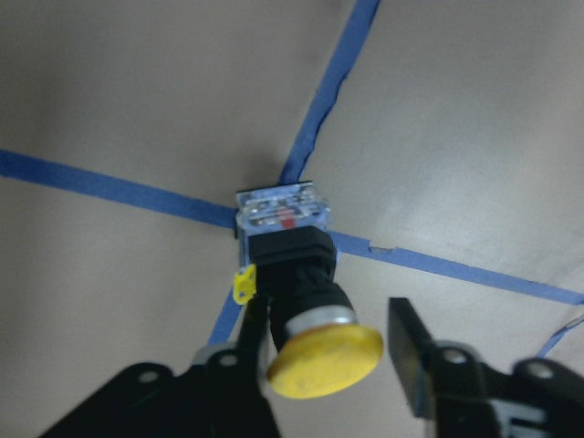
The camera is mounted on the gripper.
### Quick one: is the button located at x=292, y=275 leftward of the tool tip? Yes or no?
Yes

